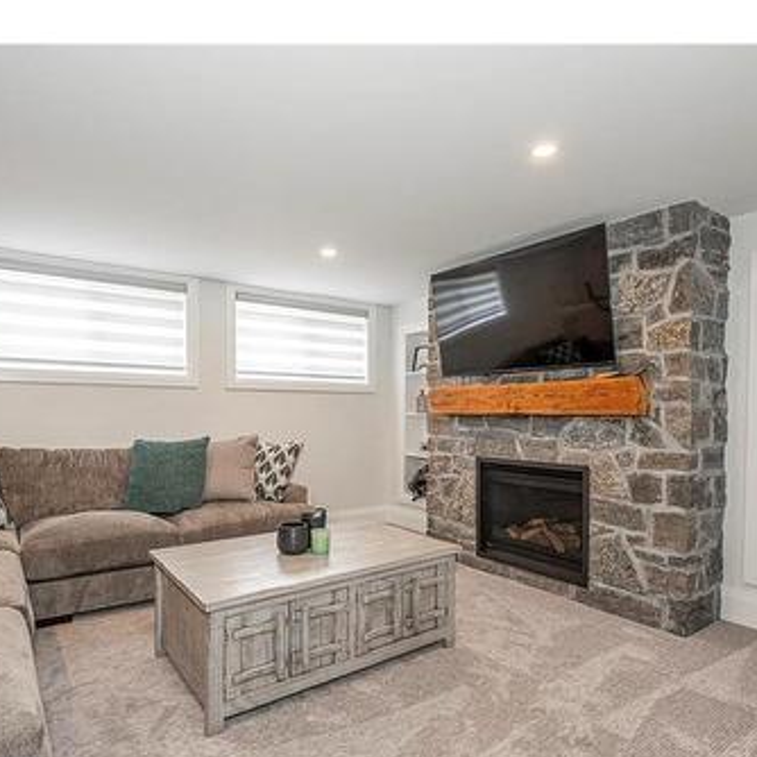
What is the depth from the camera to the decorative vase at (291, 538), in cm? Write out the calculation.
Edges: (293, 520), (293, 555)
Real size across the view ≈ 15.2 cm
Size in the image = 555 - 520 = 35 px
Focal length ≈ 510 px
Depth = focal length * real size / size in the image = 510 * 15.2 / 35 = 221.5 cm
